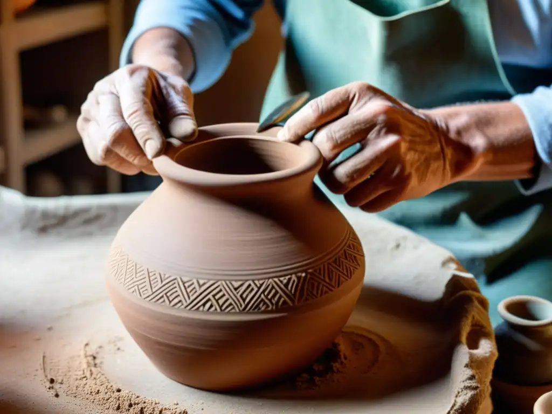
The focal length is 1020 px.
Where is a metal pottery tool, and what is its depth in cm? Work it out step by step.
Location: (283, 111)
Edges: (256, 131), (308, 92)
Size in pixels = √((308 − 256)² + (131 − 92)²) = 65 px
Actual size ≈ 6.0 cm
Depth = focal length × actual size ÷ size in pixels = 1020 × 6.0 ÷ 65 = 94.2 cm
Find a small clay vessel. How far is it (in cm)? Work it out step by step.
Location: (235, 262)
Edges: (195, 386), (277, 130)
Size in pixels = √((277 − 195)² + (386 − 130)²) = 269 px
Actual size ≈ 22.1 cm
Depth = focal length × actual size ÷ size in pixels = 1020 × 22.1 ÷ 269 = 83.8 cm
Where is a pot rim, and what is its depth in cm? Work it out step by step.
Location: (226, 180)
Edges: (154, 165), (320, 156)
Size in pixels = √((320 − 154)² + (165 − 156)²) = 166 px
Actual size ≈ 13.6 cm
Depth = focal length × actual size ÷ size in pixels = 1020 × 13.6 ÷ 166 = 83.6 cm
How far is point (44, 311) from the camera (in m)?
1.005
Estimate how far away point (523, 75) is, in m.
1.161
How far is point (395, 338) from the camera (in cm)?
96.7
